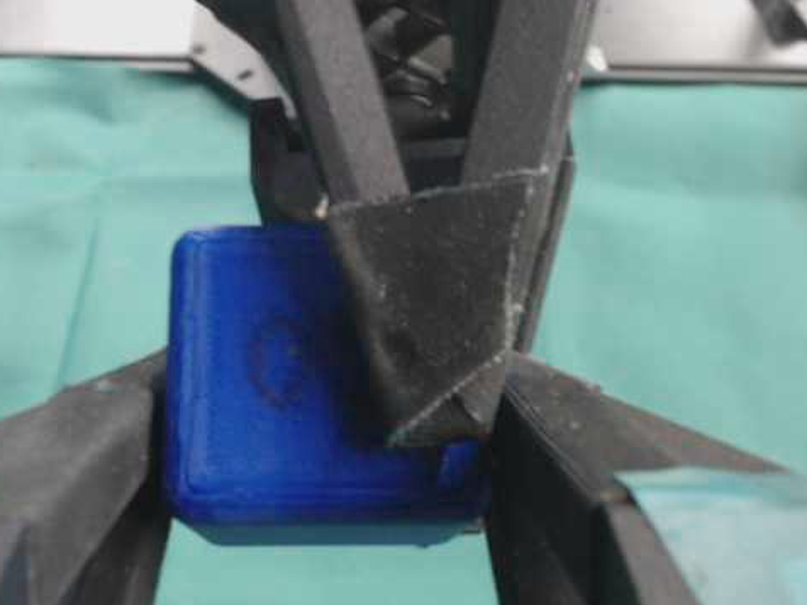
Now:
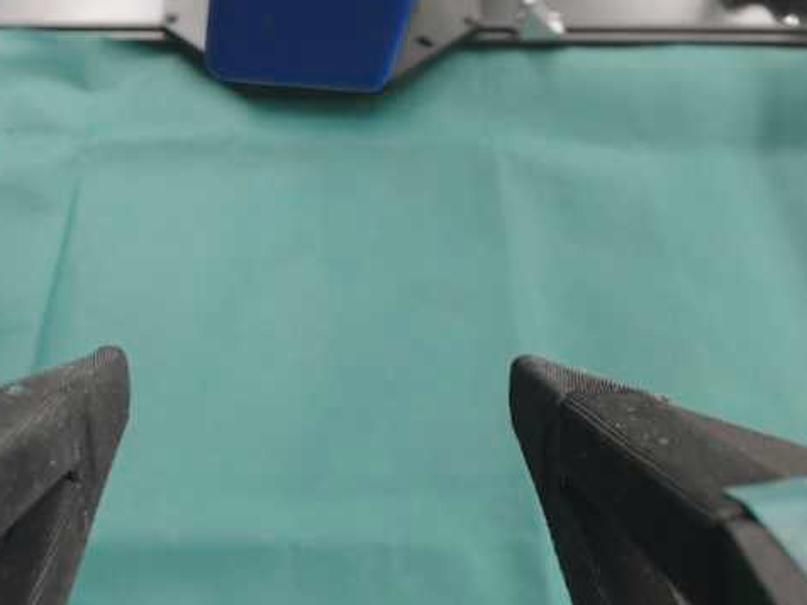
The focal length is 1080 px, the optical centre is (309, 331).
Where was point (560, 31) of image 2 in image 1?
[602, 68]
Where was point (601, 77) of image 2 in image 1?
[644, 117]
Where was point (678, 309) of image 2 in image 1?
[724, 369]
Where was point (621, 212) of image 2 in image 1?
[664, 263]
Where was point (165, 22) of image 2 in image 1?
[192, 53]
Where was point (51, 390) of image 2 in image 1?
on the gripper
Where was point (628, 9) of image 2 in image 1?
[672, 44]
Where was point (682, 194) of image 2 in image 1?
[728, 244]
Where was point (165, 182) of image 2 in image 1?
[189, 222]
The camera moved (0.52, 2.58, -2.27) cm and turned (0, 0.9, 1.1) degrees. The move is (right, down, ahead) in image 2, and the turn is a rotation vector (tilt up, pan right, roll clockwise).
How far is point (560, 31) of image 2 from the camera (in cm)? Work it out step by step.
Same point in image 1: (602, 68)
Lens distortion: small
Corrected for the turn = (602, 68) rotated by (0, -0.9, -1.1) degrees = (579, 64)
Parallax in y = 64 - 31 = 33 px
Pixels from centre = 64 - 331 = -267 px
Depth = (focal length · move down - pixels from centre · move ahead) / parallax = (1080 · 2.58 - (-267) · (-2.27)) / 33 = (2786.4 - 606.09) / 33 = 2180.31 / 33 = 66.1 cm
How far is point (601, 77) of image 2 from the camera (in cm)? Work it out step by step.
Same point in image 1: (644, 117)
Lens distortion: small
Corrected for the turn = (644, 117) rotated by (0, -0.9, -1.1) degrees = (621, 112)
Parallax in y = 112 - 77 = 35 px
Pixels from centre = 112 - 331 = -219 px
Depth = (focal length · move down - pixels from centre · move ahead) / parallax = (1080 · 2.58 - (-219) · (-2.27)) / 35 = (2786.4 - 497.13) / 35 = 2289.27 / 35 = 65.4 cm
